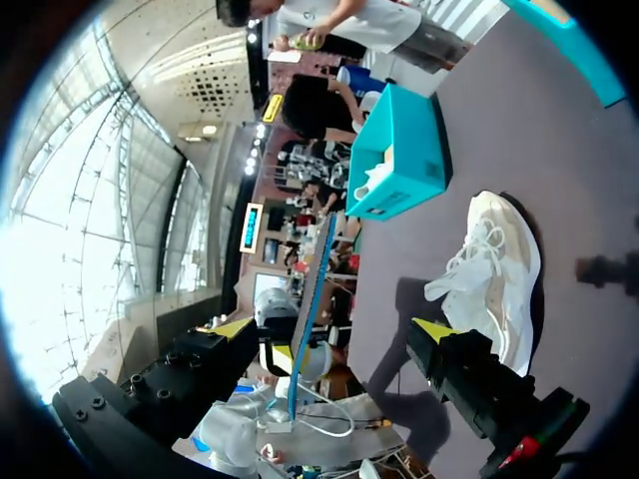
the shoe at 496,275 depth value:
0.6 ft
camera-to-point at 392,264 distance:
2.1 ft
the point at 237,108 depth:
16.6 ft
